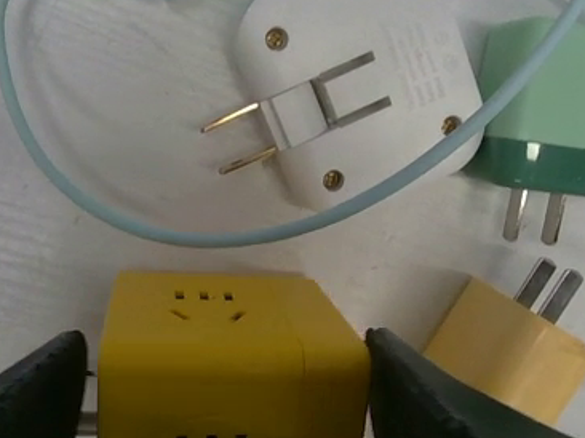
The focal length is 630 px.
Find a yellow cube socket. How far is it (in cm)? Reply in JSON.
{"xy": [235, 376], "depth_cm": 12.6}
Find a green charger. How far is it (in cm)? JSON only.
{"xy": [565, 139], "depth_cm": 16.3}
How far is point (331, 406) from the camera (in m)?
0.131
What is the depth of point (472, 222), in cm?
19.4
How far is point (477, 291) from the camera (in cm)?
18.4
